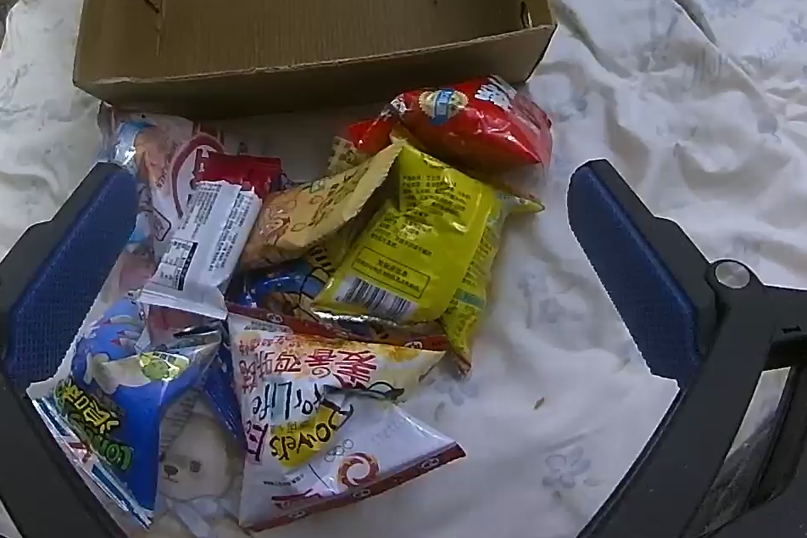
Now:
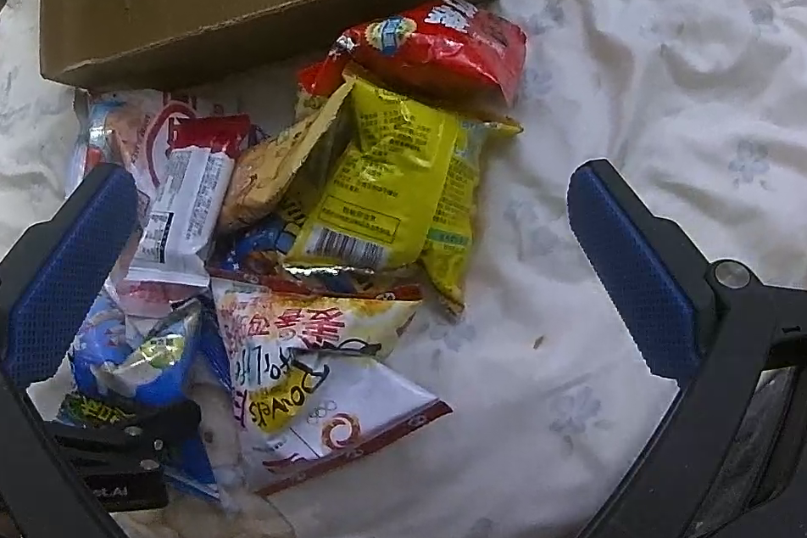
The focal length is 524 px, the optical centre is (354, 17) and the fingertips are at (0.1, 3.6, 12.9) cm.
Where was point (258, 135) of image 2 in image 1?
[283, 179]
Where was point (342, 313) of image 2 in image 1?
[374, 357]
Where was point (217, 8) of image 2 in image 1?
[254, 48]
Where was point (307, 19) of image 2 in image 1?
[356, 76]
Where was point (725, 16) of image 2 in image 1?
[734, 124]
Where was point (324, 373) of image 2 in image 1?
[349, 413]
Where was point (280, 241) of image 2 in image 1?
[307, 285]
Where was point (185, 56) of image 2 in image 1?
[224, 91]
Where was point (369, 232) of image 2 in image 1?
[399, 286]
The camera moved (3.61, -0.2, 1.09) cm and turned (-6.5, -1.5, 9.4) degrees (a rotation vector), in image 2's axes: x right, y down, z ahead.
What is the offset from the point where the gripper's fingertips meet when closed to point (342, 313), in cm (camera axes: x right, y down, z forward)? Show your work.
In image 1: (374, 357)
Lens distortion: too large to triangulate
Depth by eye ≈ 17.4 cm
Right of the camera ≈ -0.4 cm
Down from the camera ≈ 11.1 cm
From the fingertips = (right, down, depth) - fingertips = (-0.4, 11.1, 17.4) - (0.1, 3.6, 12.9) = (-0.5, 7.5, 4.5) cm
Between the fingers? no
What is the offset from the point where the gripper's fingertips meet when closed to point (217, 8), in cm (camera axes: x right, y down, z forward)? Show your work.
In image 1: (254, 48)
Lens distortion: small
With the camera's turn undone = (254, 48) rotated by (6.5, 1.5, -9.4) degrees = (270, 3)
Shift in x = 270 - 217 = 53 px
Pixels from centre = 270 - 354 = -84 px
Depth = (focal length · move right - pixels from centre · move ahead) / shift = (524 · 3.61 - (-84) · 1.09) / 53 = (1891.64 - (-91.56)) / 53 = 1983.2 / 53 = 37.4 cm
Right of the camera ≈ -10.0 cm
Down from the camera ≈ -0.7 cm
From the fingertips = (right, down, depth) - fingertips = (-10.0, -0.7, 37.4) - (0.1, 3.6, 12.9) = (-10.1, -4.3, 24.5) cm
Between the fingers? no
